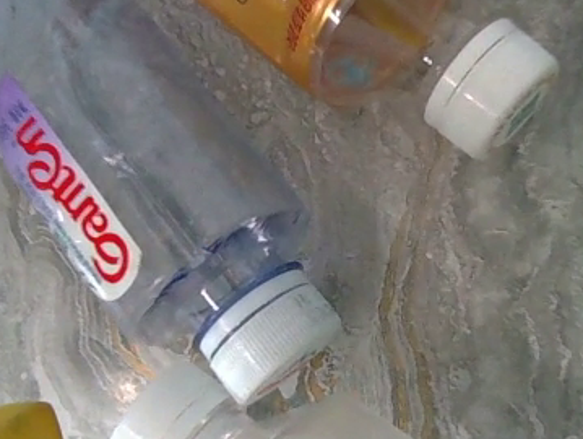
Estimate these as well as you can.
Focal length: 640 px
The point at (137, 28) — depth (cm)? 17.3 centimeters.
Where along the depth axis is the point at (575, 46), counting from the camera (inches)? 6.5 inches.
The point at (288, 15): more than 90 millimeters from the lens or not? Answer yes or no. Yes.
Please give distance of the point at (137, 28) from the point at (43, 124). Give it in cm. 3.6 centimeters.
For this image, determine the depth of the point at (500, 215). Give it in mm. 170 millimeters.
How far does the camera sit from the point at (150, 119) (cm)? 15.6 centimeters.
